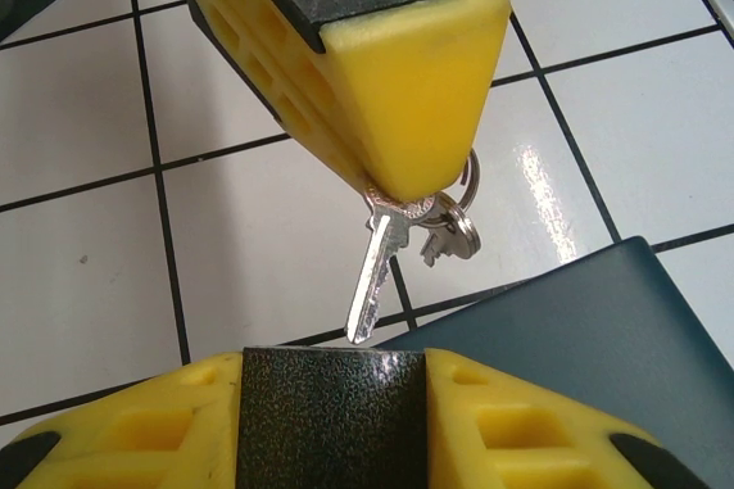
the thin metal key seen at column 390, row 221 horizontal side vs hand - right
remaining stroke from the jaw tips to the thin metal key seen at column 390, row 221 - 0.02 m
